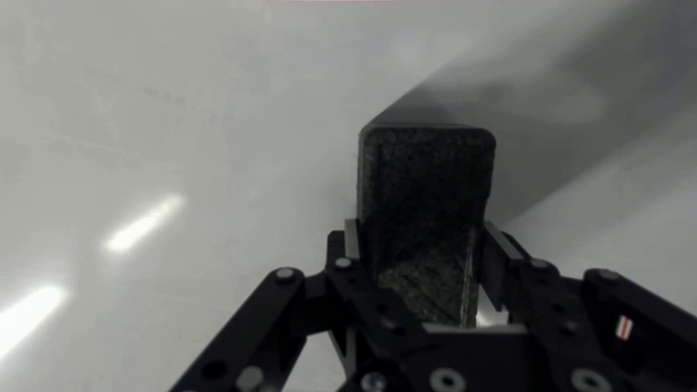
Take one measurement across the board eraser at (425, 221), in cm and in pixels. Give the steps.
Physical span: about 4.8 cm
Edges: (358, 214), (481, 227)
Span in the image = sqrt((481 - 358)^2 + (227 - 214)^2) = 124 px
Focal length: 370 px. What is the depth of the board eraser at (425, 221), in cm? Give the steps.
Depth = focal length * physical span / span in the image = 370 * 4.8 / 124 = 14.3 cm
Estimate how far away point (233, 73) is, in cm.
15.3
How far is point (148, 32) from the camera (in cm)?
14.6
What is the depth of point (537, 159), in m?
0.18
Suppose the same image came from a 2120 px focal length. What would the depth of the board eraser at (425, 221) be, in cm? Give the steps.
Depth = focal length * physical span / span in the image = 2120 * 4.8 / 124 = 82.1 cm
